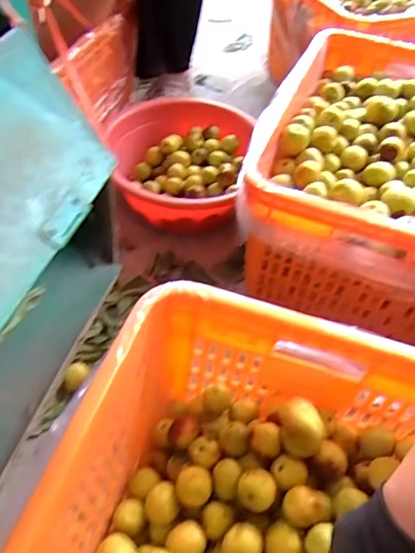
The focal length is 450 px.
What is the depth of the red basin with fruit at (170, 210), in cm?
86.3
